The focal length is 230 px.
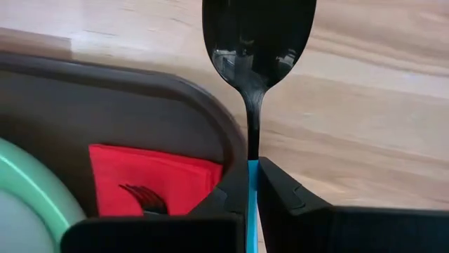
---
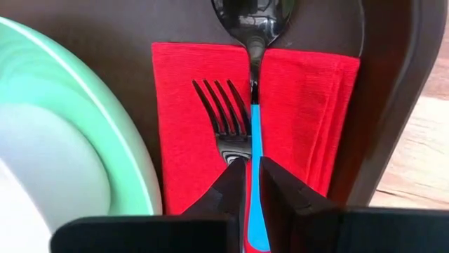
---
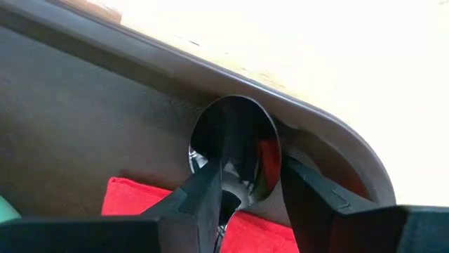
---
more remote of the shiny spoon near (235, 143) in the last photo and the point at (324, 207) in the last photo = the shiny spoon near (235, 143) in the last photo
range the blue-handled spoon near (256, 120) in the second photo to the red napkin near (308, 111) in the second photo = 2.8cm
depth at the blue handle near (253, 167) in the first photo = 9.2cm
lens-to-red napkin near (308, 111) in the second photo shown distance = 11.7cm
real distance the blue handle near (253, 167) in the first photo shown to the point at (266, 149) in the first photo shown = 7.8cm
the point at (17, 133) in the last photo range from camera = 11.7cm
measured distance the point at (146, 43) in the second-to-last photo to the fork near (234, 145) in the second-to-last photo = 8.8cm
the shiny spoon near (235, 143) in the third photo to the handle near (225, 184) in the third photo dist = 1.9cm
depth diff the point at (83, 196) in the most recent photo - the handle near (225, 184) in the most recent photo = 2.5cm
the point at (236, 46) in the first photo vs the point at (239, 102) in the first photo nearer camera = the point at (236, 46) in the first photo
